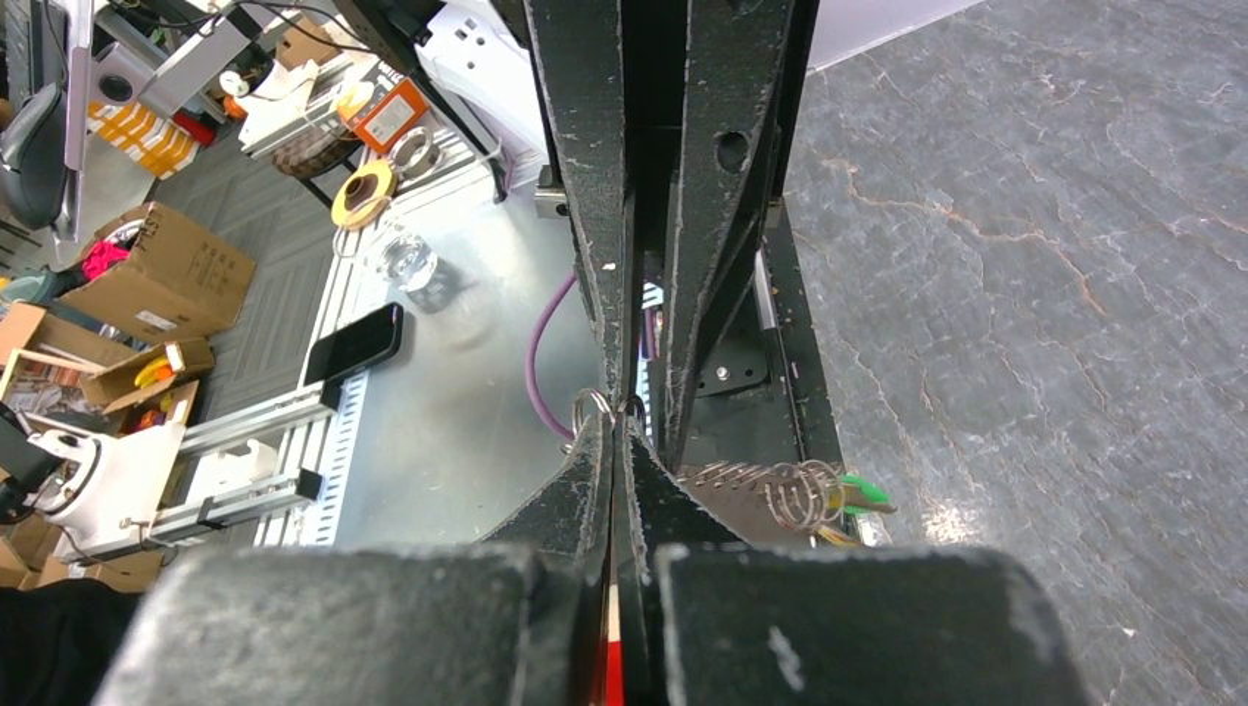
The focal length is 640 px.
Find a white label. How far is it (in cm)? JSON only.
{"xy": [383, 125], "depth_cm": 95.3}
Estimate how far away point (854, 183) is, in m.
0.56
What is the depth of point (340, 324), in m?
0.81
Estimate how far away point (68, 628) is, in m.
0.75
